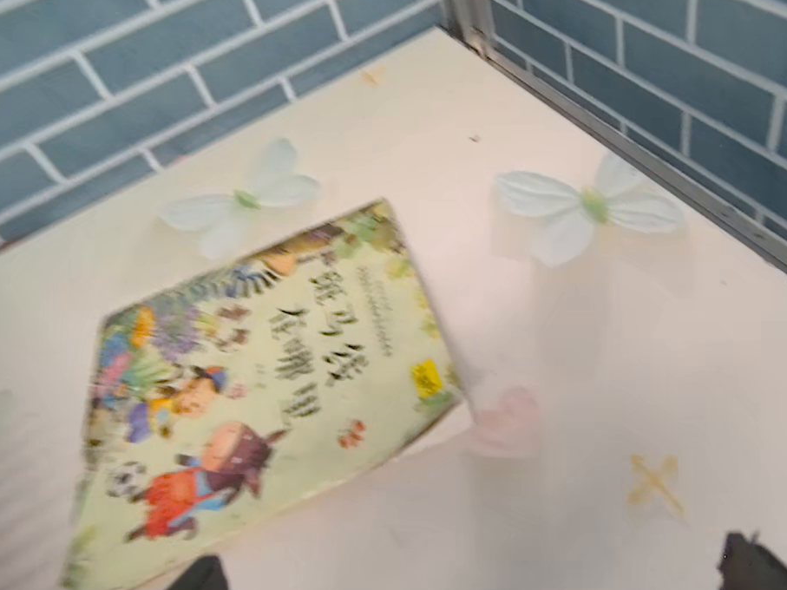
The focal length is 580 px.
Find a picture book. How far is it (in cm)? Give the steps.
Position in the image: (273, 374)
Endpoints: (86, 467), (429, 307)
Size in the image = sqrt((429 - 86)^2 + (467 - 307)^2) = 378 px
Physical size ≈ 19.2 cm
Distance = focal length * physical size / size in the image = 580 * 19.2 / 378 = 29.5 cm
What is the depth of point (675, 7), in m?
0.35
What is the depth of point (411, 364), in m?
0.29
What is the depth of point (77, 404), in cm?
33.1
